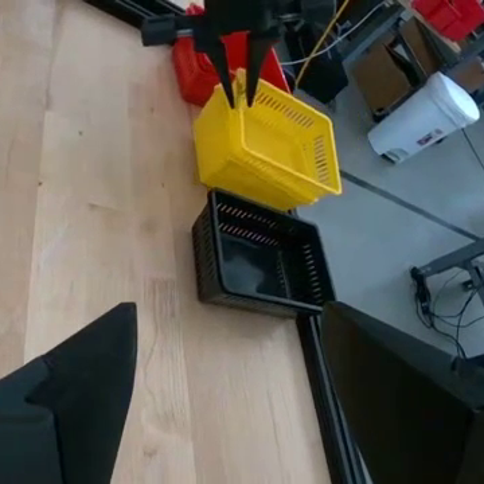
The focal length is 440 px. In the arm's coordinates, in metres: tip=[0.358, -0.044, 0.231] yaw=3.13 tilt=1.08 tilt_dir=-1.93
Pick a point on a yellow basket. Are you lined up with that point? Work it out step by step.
Yellow basket: at (244, 152)
Going straight down, the gripper lands at: (3, 456)
Error right in the image ≈ 0.153 m
Error up in the image ≈ 0.290 m
Image right, in the arm's axes = (cos(yaw), sin(yaw)) = (cos(3.13), sin(3.13)) = (-1.000, 0.012)
Image up, in the arm's axes = (-sin(yaw), cos(yaw)) = (-0.012, -1.000)
Move = error right * image right + error up * image up = 0.153 * (-1.000, 0.012) + 0.290 * (-0.012, -1.000) = (-0.156, -0.288) m
Target = tip + move = (0.358, -0.044) + (-0.156, -0.288) = (0.202, -0.332) m
Length of the move = sqrt((-0.156)^2 + (-0.288)^2) = 0.328 m
Lined up (within 0.02 m)? 0.328 >= 0.02, so no
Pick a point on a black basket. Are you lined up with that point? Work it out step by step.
Black basket: at (258, 249)
Going straight down, the gripper lands at: (3, 456)
Error right in the image ≈ 0.229 m
Error up in the image ≈ 0.241 m
Image right, in the arm's axes = (cos(yaw), sin(yaw)) = (cos(3.13), sin(3.13)) = (-1.000, 0.012)
Image up, in the arm's axes = (-sin(yaw), cos(yaw)) = (-0.012, -1.000)
Move = error right * image right + error up * image up = 0.229 * (-1.000, 0.012) + 0.241 * (-0.012, -1.000) = (-0.232, -0.238) m
Target = tip + move = (0.358, -0.044) + (-0.232, -0.238) = (0.126, -0.282) m
Length of the move = sqrt((-0.232)^2 + (-0.238)^2) = 0.332 m
Lined up (within 0.02 m)? 0.332 >= 0.02, so no
